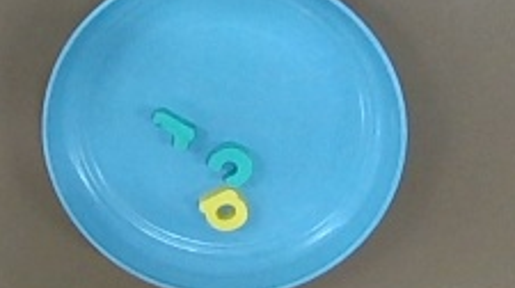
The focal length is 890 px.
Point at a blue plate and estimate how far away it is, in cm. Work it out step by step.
Pixel: (227, 124)
Opposite edges: (44, 130), (406, 130)
Size in pixels = 406 − 44 = 362 px
Real size ≈ 19.7 cm
Distance = focal length × real size / size in pixels = 890 × 19.7 / 362 = 48.4 cm
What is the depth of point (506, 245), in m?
0.512
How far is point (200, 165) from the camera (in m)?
0.509
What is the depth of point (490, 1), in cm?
47.3
